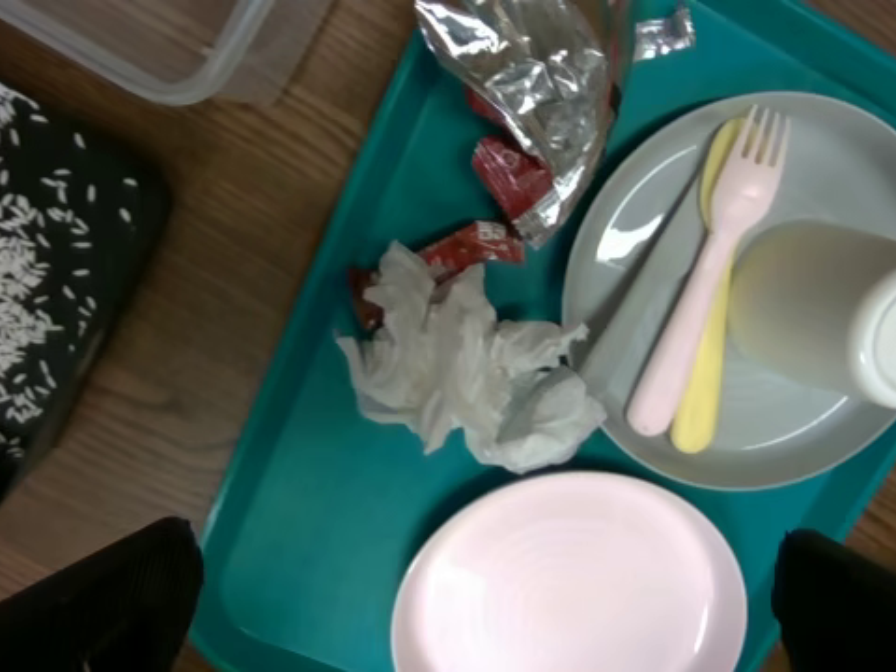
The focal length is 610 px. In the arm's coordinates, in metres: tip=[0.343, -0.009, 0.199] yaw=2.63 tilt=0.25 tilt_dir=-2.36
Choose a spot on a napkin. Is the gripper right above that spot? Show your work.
Napkin: pixel (456, 370)
Where the gripper would land: (459, 339)
Gap right in the picture ≈ -0.002 m
Gap up in the picture ≈ -0.014 m
Picture right, in the arm's axes = (cos(yaw), sin(yaw)) = (cos(2.63), sin(2.63)) = (-0.872, 0.490)
Picture up, in the arm's axes = (-sin(yaw), cos(yaw)) = (-0.490, -0.872)
Move = gap right × picture right + gap up × picture up = -0.002 × (-0.872, 0.490) + (-0.014) × (-0.490, -0.872) = (0.009, 0.011) m
Goal = tip + move = (0.343, -0.009) + (0.009, 0.011) = (0.352, 0.002) m
Distance to move = √(0.009² + 0.011²) = 0.014 m
Lined up (within 0.02 m)? 0.014 < 0.02, so yes
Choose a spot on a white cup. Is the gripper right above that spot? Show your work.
White cup: pixel (867, 316)
Where the gripper would land: (459, 339)
Gap right in the picture ≈ 0.143 m
Gap up in the picture ≈ 0.016 m
Picture right, in the arm's axes = (cos(yaw), sin(yaw)) = (cos(2.63), sin(2.63)) = (-0.872, 0.490)
Picture up, in the arm's axes = (-sin(yaw), cos(yaw)) = (-0.490, -0.872)
Move = gap right × picture right + gap up × picture up = 0.143 × (-0.872, 0.490) + 0.016 × (-0.490, -0.872) = (-0.133, 0.056) m
Goal = tip + move = (0.343, -0.009) + (-0.133, 0.056) = (0.210, 0.047) m
Distance to move = √((-0.133)² + 0.056²) = 0.144 m
Lined up (within 0.02 m)? 0.144 ≥ 0.02, so no
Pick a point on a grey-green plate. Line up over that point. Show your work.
Grey-green plate: pixel (857, 180)
Where the gripper would land: (459, 339)
Gap right in the picture ≈ 0.187 m
Gap up in the picture ≈ 0.067 m
Picture right, in the arm's axes = (cos(yaw), sin(yaw)) = (cos(2.63), sin(2.63)) = (-0.872, 0.490)
Picture up, in the arm's axes = (-sin(yaw), cos(yaw)) = (-0.490, -0.872)
Move = gap right × picture right + gap up × picture up = 0.187 × (-0.872, 0.490) + 0.067 × (-0.490, -0.872) = (-0.196, 0.033) m
Goal = tip + move = (0.343, -0.009) + (-0.196, 0.033) = (0.147, 0.024) m
Distance to move = √((-0.196)² + 0.033²) = 0.199 m
Lined up before the move (within 0.02 m)? 0.199 ≥ 0.02, so no
